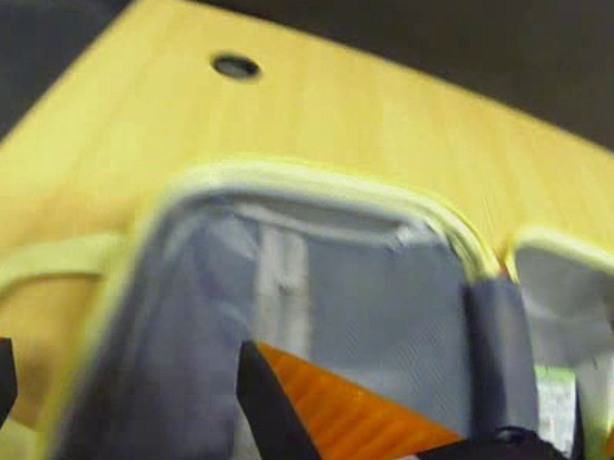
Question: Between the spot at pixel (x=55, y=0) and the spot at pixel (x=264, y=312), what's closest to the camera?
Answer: spot at pixel (x=264, y=312)

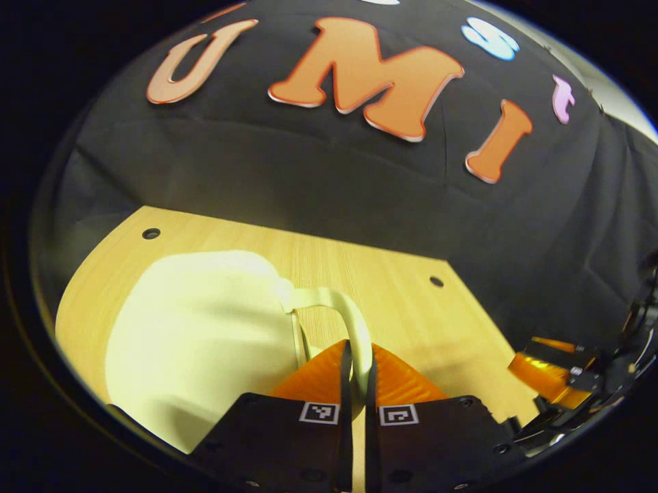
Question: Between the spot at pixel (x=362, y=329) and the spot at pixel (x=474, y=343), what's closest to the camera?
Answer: spot at pixel (x=362, y=329)

